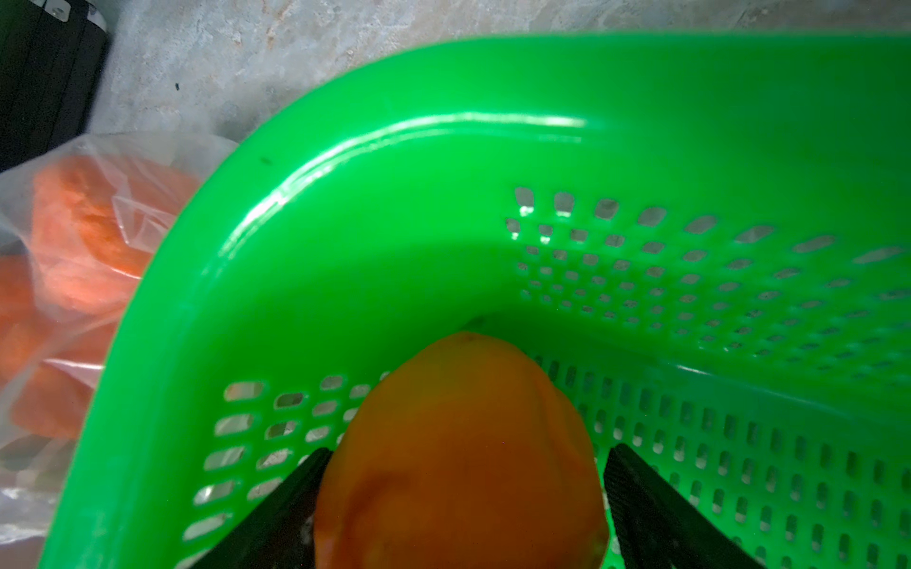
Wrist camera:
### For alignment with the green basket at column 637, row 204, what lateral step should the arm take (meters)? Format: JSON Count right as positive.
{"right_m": 0.030}

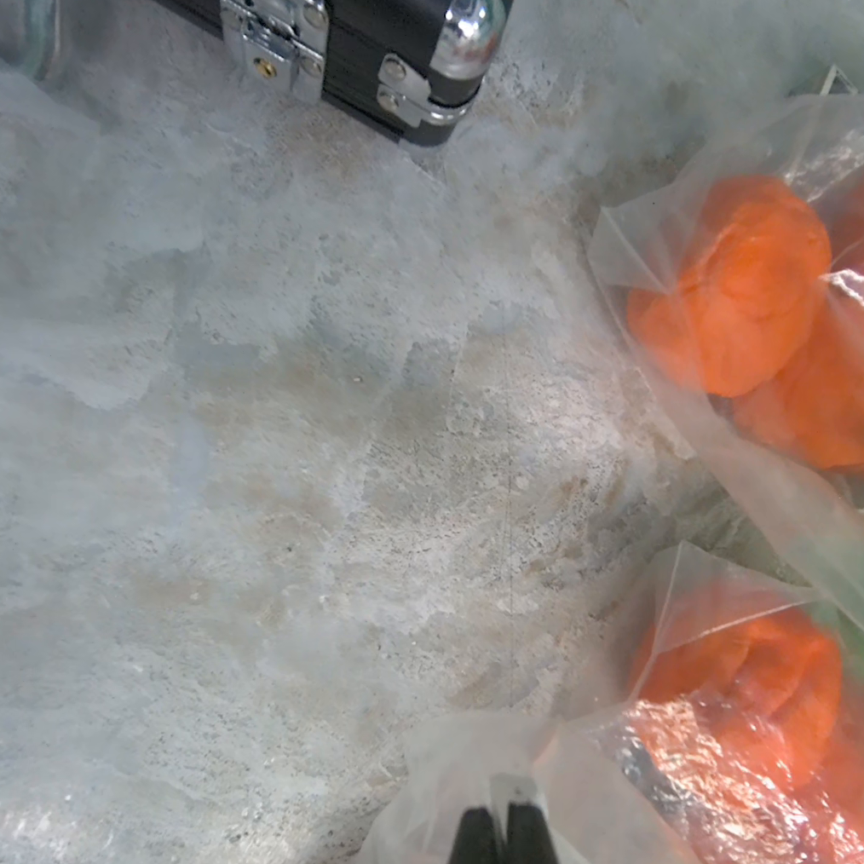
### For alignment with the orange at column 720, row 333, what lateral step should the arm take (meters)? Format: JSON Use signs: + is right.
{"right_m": 0.071}

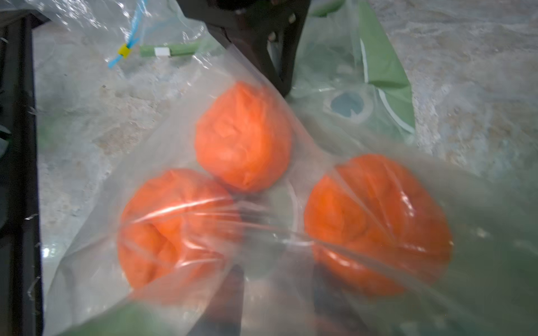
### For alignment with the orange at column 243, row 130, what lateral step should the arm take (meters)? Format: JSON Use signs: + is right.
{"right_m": -0.022}

